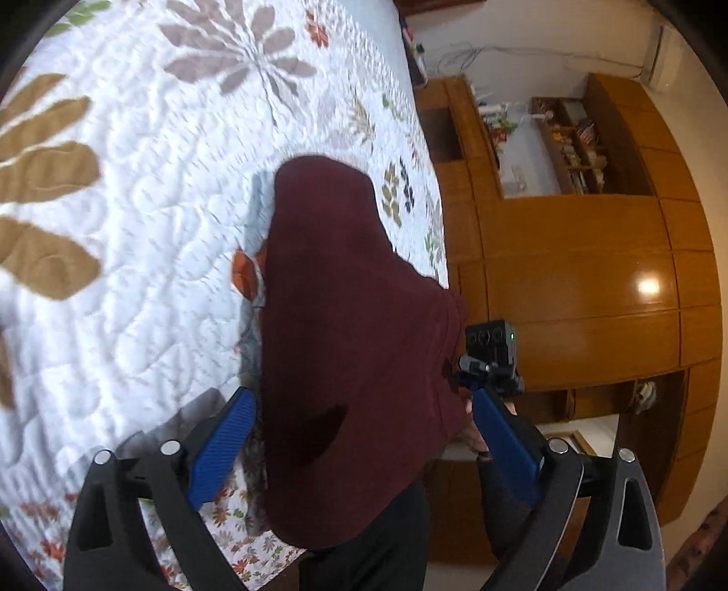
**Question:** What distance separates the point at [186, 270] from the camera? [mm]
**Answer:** 103 mm.

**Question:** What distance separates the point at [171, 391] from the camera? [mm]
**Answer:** 92 mm.

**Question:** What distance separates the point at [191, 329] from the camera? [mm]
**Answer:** 104 mm.

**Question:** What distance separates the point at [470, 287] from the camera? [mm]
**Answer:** 1556 mm.

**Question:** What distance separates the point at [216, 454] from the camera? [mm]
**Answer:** 72 mm.

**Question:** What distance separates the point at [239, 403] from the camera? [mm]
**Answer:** 97 mm.

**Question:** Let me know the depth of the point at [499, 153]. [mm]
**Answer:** 2044 mm.

